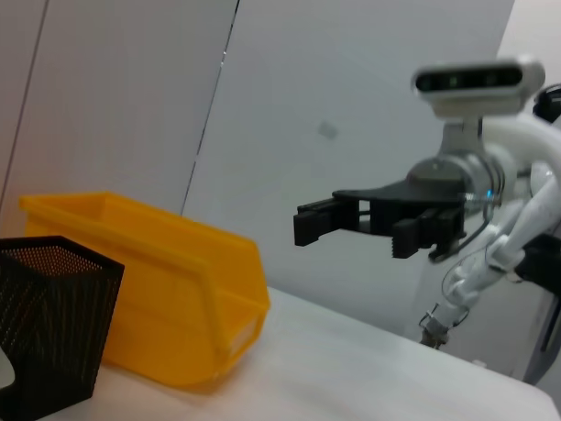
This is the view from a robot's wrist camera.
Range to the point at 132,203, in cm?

Looks like 60.7 cm.

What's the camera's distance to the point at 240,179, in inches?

It's roughly 35.8 in from the lens.

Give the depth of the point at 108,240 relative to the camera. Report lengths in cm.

Estimated at 47.1 cm.

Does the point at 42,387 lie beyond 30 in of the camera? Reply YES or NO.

NO

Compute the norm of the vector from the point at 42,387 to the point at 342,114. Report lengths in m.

It comes to 0.609 m.

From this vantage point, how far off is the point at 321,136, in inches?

Somewhere near 34.5 in.

